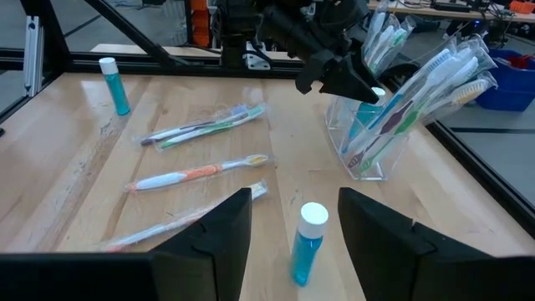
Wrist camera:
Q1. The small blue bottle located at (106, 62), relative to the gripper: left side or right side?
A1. Left for the small blue bottle located at (106, 62).

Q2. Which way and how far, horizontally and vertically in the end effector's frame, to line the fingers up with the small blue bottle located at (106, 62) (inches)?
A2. You'd move 10.2 inches left and 1.6 inches up.

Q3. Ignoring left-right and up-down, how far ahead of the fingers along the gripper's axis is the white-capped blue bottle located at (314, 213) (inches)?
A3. About 3.5 inches along the axis.

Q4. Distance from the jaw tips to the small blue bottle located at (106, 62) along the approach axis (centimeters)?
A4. Roughly 33.6 centimeters ahead of the tips.

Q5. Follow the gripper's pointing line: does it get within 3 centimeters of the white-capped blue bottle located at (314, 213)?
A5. No.

